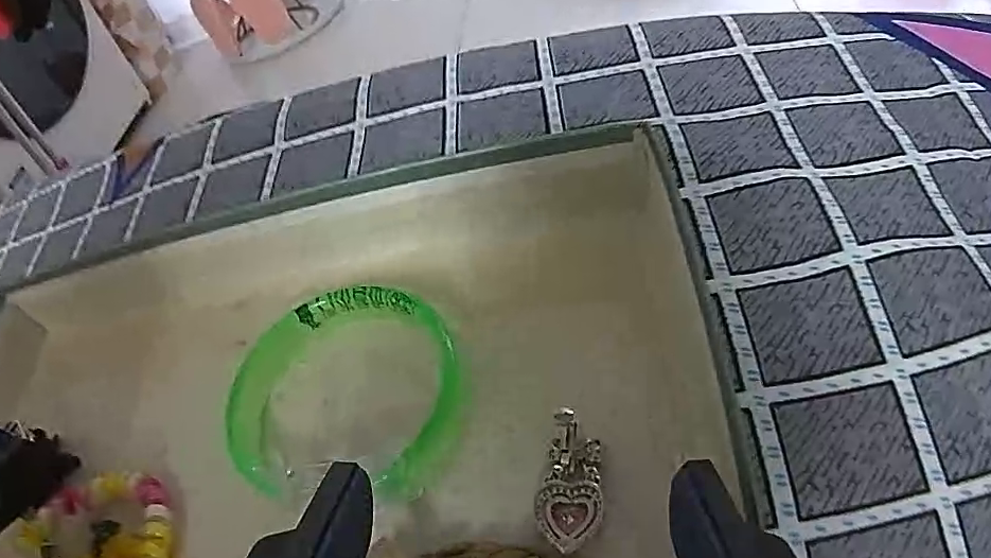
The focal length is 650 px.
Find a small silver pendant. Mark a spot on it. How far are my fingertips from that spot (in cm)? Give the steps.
Where the fingertips would meet: pixel (523, 491), depth ≈ 12.9 cm
Small silver pendant: pixel (567, 505), depth ≈ 15.6 cm
Forward = object depth - fingertip depth = 15.6 - 12.9 = 2.7 cm
Right of the fingertips ≈ 1.1 cm
Down from the fingertips ≈ 1.1 cm
Straight-line distance = √(forward² + right² + down²) = √(2.7² + 1.1² + 1.1²) = 3.1 cm
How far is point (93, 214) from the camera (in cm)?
30.4
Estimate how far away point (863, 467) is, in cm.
14.7
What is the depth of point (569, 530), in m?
0.152
